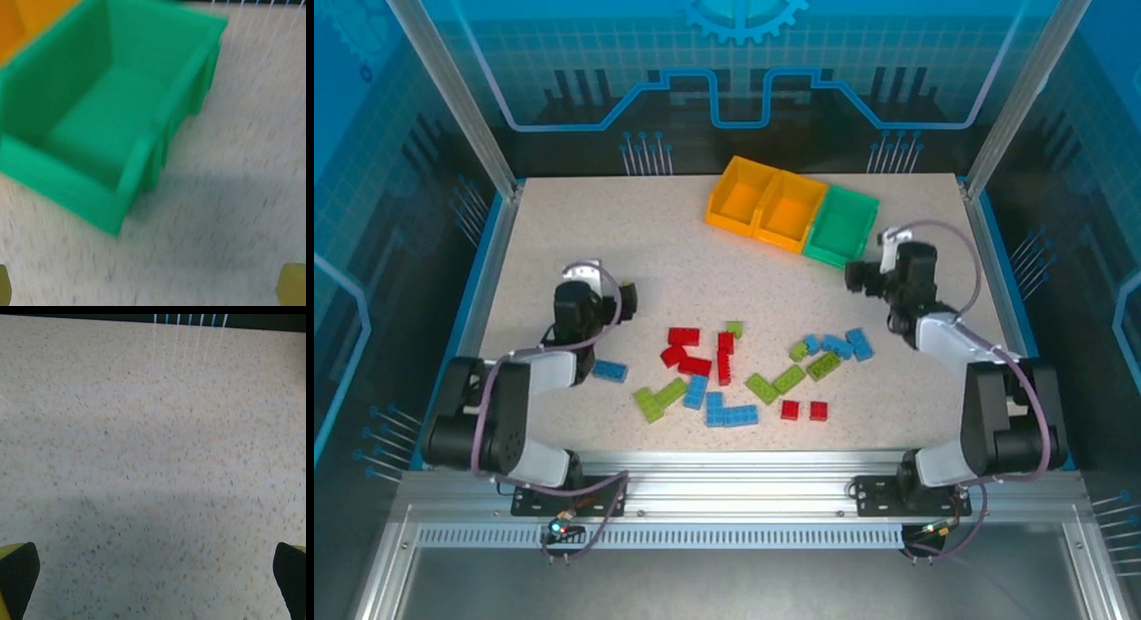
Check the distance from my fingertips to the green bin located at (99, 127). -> 19.6 centimeters
